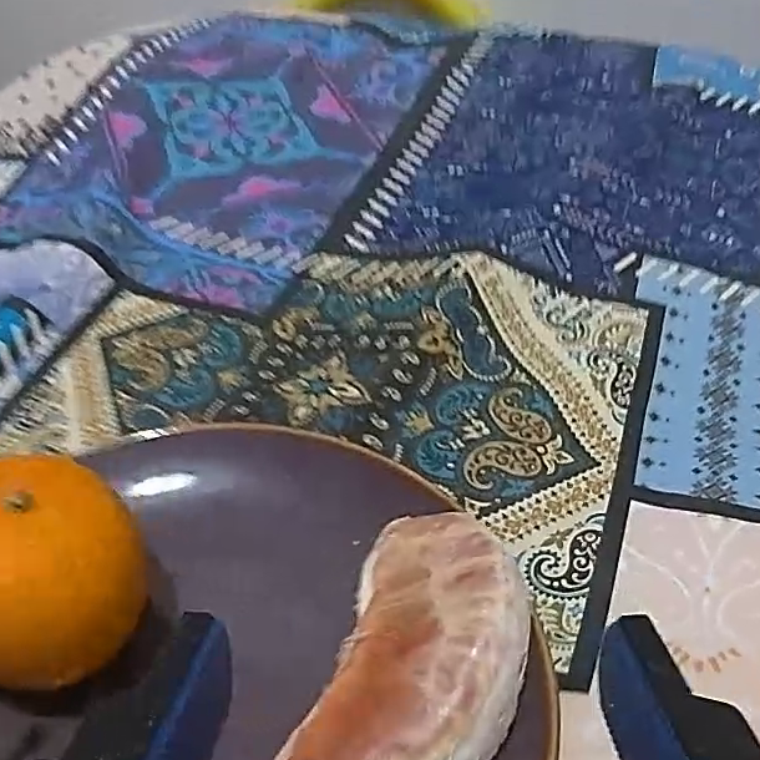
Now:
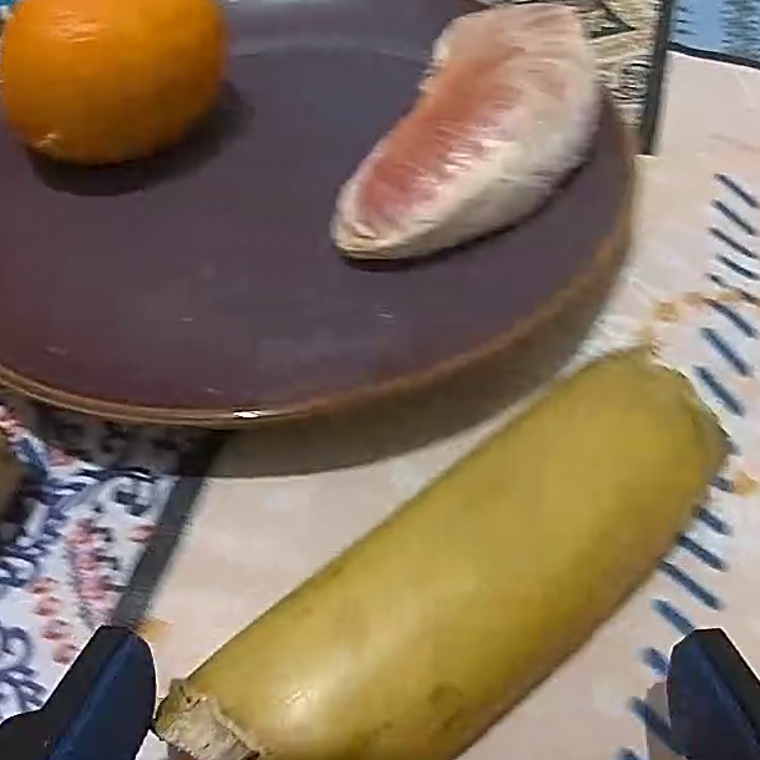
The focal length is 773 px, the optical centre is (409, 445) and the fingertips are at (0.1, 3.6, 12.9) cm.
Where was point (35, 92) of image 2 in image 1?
out of view
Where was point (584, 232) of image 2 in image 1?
out of view
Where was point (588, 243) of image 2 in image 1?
out of view
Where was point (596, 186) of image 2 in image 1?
out of view
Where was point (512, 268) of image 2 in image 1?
out of view
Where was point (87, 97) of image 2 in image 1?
[0, 650]
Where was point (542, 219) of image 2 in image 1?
out of view
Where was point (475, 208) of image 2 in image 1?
out of view
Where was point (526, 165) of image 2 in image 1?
out of view
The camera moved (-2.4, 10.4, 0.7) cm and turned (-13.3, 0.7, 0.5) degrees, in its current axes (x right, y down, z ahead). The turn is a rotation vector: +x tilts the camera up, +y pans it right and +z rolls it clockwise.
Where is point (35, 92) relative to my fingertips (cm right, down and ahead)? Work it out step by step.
Match in image 1: out of view, so can't triangulate
Depth by eye: about 17.0 cm
Right of the camera: about -9.8 cm
Down from the camera: about -9.3 cm
From the fingertips = (right, down, depth) - fingertips = (-9.8, -9.3, 17.0) - (0.1, 3.6, 12.9) = (-9.9, -12.9, 4.1) cm
Is that point where the fingertips would close? no
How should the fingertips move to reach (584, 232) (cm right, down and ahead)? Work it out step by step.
Match in image 1: out of view, so can't triangulate
Depth by eye: about 16.9 cm
Right of the camera: about 4.0 cm
Down from the camera: about -4.9 cm
From the fingertips = (right, down, depth) - fingertips = (4.0, -4.9, 16.9) - (0.1, 3.6, 12.9) = (3.9, -8.5, 4.0) cm
Is that point where the fingertips would close? no
